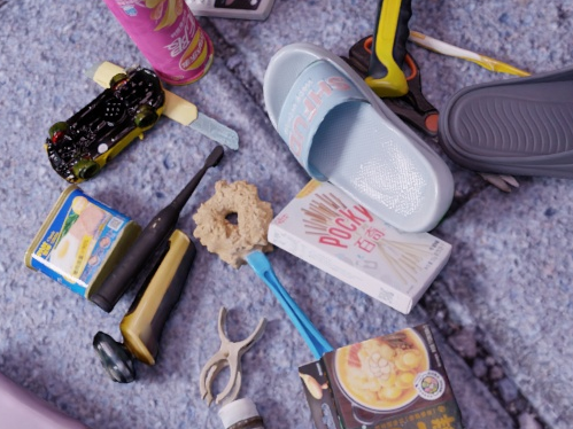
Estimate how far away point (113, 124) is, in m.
1.129
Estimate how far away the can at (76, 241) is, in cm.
111.0
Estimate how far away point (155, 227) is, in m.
1.080
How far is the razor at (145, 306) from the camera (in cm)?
107.1
